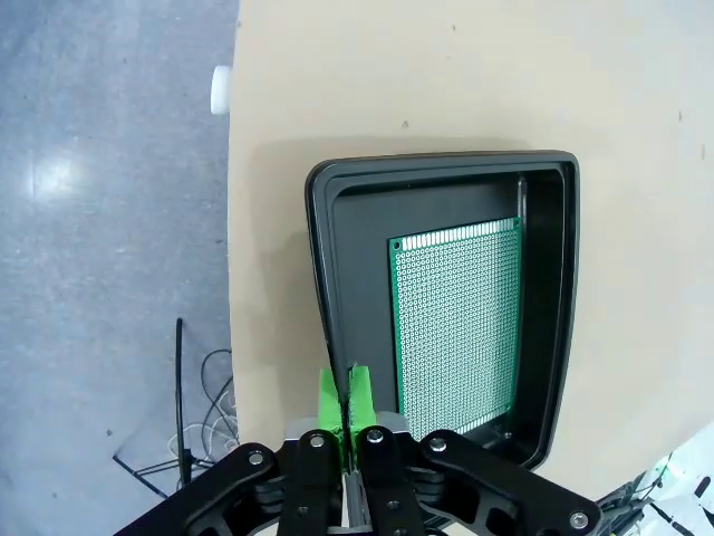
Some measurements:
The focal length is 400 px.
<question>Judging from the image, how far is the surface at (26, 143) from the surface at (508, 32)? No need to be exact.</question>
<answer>1137 millimetres</answer>
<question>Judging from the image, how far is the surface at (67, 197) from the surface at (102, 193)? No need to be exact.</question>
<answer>105 millimetres</answer>
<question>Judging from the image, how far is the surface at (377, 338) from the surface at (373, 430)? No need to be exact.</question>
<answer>63 millimetres</answer>
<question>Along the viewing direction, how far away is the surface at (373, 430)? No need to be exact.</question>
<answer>107 millimetres</answer>
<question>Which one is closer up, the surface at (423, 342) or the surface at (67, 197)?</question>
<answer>the surface at (423, 342)</answer>
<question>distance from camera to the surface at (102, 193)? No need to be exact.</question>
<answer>879 millimetres</answer>
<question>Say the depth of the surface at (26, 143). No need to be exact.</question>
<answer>763 millimetres</answer>
